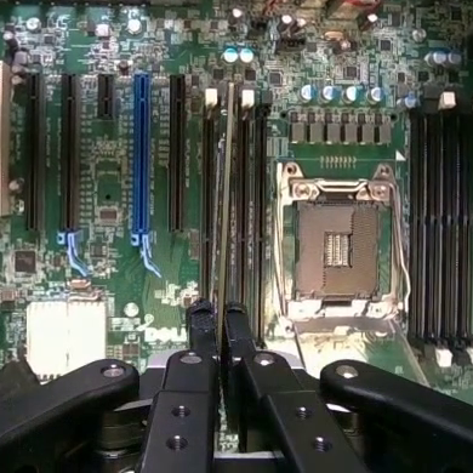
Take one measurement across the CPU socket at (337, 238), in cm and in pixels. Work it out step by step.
True size ~ 8.0 cm
Edges: (337, 180), (337, 315)
Apparent size = 315 - 180 = 135 px
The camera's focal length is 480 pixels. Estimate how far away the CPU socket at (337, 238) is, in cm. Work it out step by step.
Depth = focal length * true size / apparent size = 480 * 8.0 / 135 = 28.4 cm
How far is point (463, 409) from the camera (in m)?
0.086
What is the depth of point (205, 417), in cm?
8.3
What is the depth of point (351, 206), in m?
0.281
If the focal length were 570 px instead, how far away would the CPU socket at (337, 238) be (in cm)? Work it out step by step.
Depth = focal length * true size / apparent size = 570 * 8.0 / 135 = 33.8 cm
